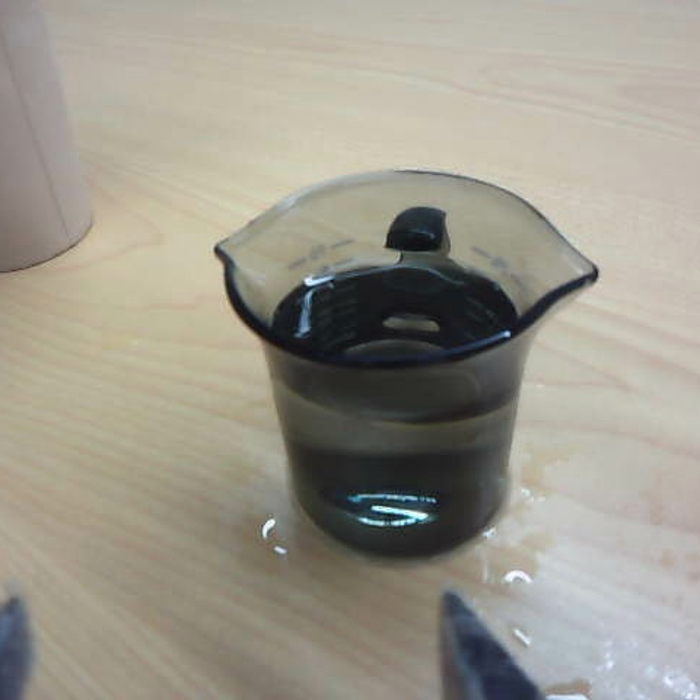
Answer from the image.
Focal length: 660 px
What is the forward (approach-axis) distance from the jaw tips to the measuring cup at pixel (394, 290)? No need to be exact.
~7 cm

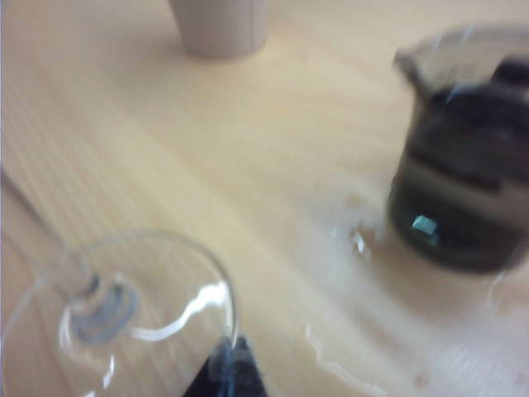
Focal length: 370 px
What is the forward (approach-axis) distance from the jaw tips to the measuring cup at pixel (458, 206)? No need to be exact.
~3 cm

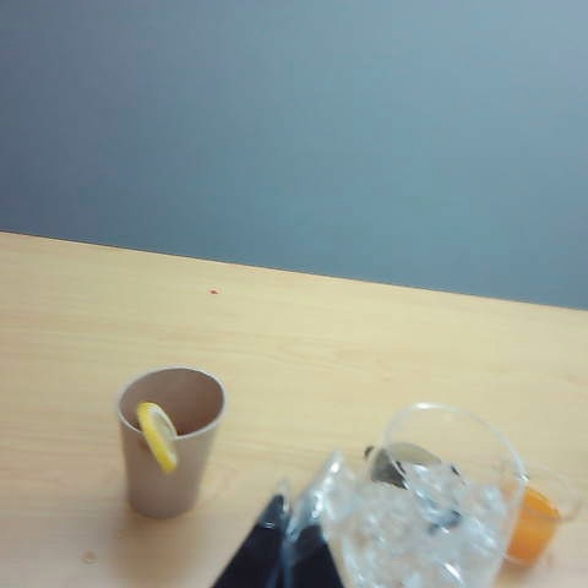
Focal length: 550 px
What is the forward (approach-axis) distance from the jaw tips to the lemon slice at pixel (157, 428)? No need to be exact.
~20 cm

